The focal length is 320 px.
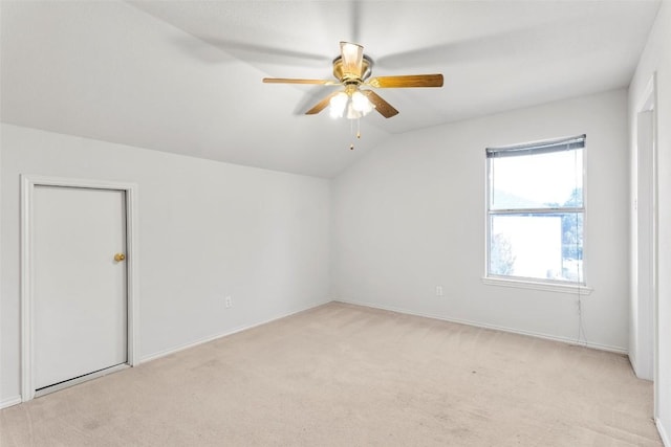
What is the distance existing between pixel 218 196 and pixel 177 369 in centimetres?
183

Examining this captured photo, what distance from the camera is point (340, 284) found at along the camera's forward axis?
5.32 meters

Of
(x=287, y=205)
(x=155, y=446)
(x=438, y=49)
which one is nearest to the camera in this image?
(x=155, y=446)

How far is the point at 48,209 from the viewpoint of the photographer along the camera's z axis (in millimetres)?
2576

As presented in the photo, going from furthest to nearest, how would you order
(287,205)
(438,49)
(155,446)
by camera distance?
1. (287,205)
2. (438,49)
3. (155,446)

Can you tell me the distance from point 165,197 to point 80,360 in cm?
159

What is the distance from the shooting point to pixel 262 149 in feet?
12.7

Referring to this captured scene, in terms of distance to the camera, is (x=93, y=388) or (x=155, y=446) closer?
(x=155, y=446)

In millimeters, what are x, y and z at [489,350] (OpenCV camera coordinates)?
(1558, 1287, 3279)

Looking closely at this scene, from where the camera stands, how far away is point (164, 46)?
2.26 metres

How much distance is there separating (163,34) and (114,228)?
1776 millimetres

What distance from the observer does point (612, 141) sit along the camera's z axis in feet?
10.5

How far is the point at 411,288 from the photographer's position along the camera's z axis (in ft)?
14.9

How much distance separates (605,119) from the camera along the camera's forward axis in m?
3.24

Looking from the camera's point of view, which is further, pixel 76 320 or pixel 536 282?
pixel 536 282

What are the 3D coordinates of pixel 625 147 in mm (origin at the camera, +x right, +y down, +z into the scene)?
(2832, -748, 3158)

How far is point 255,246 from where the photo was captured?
417 cm

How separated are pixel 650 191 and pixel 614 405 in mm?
1653

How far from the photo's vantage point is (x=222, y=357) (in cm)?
317

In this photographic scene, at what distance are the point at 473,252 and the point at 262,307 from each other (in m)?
2.79

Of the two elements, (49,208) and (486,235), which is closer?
(49,208)

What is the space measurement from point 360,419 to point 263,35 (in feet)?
8.85

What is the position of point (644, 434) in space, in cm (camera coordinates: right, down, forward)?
(189, 130, 198)
